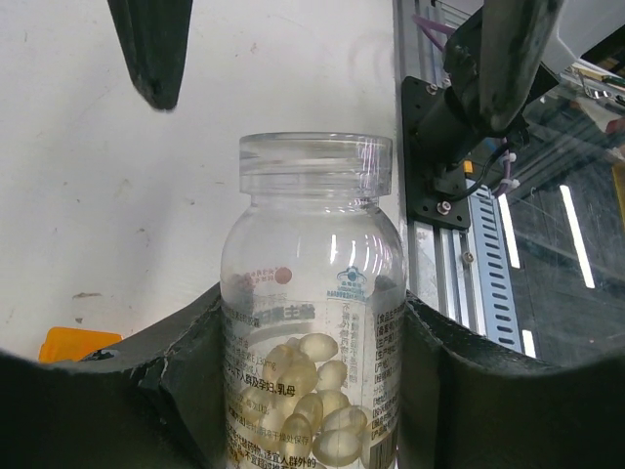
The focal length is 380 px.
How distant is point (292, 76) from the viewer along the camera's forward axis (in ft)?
1.305

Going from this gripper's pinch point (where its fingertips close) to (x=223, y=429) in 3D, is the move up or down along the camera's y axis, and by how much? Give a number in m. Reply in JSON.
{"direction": "down", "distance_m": 0.037}

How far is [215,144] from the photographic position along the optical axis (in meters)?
0.329

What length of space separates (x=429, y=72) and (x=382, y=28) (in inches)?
3.32

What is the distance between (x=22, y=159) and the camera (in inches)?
10.56

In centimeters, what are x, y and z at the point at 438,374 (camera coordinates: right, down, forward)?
(2.5, 2.7, 7.5)

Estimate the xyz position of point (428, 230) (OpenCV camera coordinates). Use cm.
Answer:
(11.3, -0.8, 37.5)

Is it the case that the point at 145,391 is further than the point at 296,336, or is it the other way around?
the point at 296,336

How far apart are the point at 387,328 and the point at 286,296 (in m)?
0.027

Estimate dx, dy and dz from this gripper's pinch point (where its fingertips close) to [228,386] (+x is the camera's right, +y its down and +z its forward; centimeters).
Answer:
(-2.3, 2.2, -4.7)

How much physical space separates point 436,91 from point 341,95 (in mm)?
129

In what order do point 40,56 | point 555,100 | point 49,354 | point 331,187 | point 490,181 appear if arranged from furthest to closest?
point 555,100, point 490,181, point 40,56, point 49,354, point 331,187

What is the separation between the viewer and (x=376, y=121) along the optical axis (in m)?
0.414

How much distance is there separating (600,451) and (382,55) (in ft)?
1.646

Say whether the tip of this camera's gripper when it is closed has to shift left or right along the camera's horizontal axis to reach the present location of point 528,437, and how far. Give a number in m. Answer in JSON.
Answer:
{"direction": "right", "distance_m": 0.028}

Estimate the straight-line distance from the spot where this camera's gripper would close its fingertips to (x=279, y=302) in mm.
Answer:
63

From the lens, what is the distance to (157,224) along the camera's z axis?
28.2cm

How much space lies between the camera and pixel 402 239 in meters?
0.357

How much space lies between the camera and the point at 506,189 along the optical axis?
442 mm

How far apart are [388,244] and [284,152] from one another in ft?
0.112

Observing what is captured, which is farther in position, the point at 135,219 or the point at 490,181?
the point at 490,181

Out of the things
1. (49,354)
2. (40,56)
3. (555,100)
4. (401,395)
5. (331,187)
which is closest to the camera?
(331,187)

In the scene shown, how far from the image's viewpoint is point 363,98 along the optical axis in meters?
0.423

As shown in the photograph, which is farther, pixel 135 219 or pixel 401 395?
pixel 135 219

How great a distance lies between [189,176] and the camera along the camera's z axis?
0.308 m

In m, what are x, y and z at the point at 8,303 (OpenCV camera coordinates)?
(-0.184, 0.039, 0.229)

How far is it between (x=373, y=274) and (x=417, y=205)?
0.975ft
